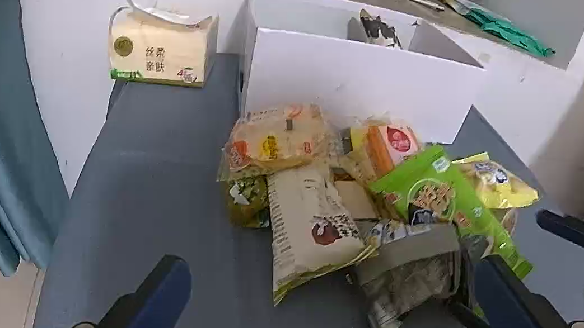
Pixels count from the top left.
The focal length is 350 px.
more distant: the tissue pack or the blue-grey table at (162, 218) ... The tissue pack
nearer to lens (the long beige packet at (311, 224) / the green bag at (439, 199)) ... The long beige packet
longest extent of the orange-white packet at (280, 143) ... 9 centimeters
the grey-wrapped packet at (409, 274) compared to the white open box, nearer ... The grey-wrapped packet
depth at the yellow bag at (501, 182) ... 31 centimeters
